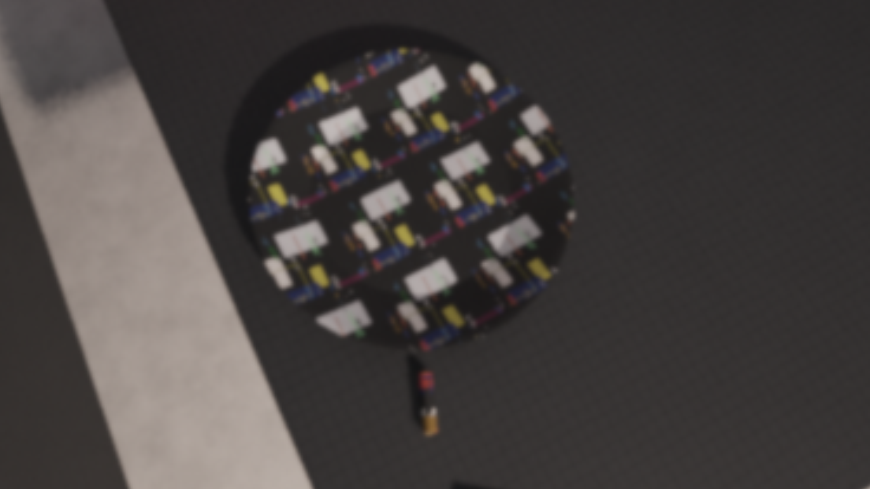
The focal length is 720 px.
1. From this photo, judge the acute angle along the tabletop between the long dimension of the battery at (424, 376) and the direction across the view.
84 degrees
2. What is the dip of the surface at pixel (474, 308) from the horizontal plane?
21 degrees
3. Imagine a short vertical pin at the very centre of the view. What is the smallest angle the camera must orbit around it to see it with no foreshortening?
72 degrees
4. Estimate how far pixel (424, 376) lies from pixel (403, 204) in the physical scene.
145 millimetres
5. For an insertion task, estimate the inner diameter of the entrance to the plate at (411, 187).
267 millimetres
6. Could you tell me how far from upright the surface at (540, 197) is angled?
69 degrees
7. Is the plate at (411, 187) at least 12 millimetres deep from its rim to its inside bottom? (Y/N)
Y
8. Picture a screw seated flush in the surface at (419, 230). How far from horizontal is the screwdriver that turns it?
90 degrees
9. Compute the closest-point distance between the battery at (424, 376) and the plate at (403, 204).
20 millimetres
